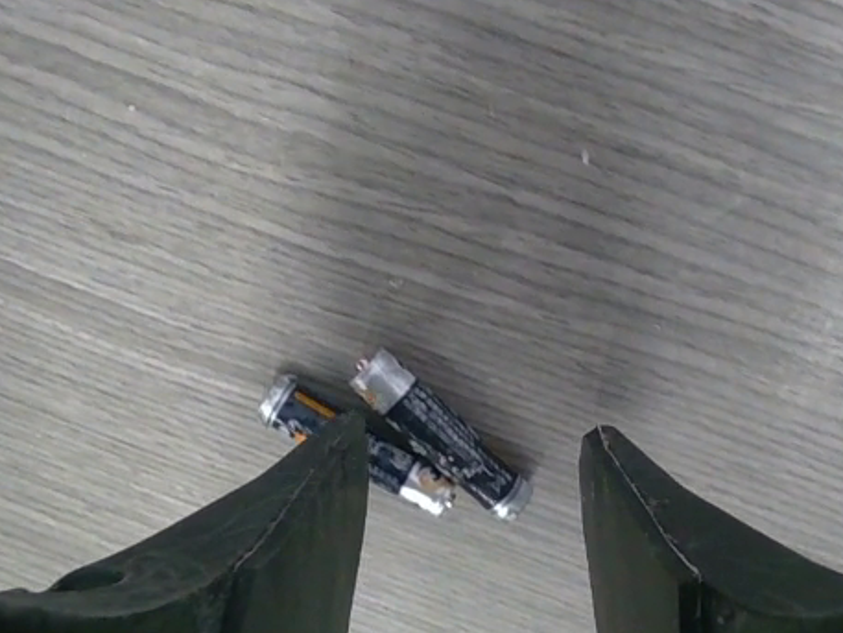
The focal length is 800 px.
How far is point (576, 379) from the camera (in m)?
0.155
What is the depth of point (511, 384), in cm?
15.8
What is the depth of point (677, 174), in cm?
13.9
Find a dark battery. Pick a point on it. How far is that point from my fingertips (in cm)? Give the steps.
Where the fingertips would meet: pixel (471, 441), depth ≈ 14.9 cm
Dark battery: pixel (388, 386), depth ≈ 15.2 cm
Ahead = object depth − fingertip depth = 15.2 − 14.9 = 0.3 cm
Right of the fingertips ≈ -1.6 cm
Down from the fingertips ≈ -1.0 cm
Distance = √(ahead² + right² + down²) = √(0.3² + (-1.6)² + (-1.0)²) = 1.9 cm
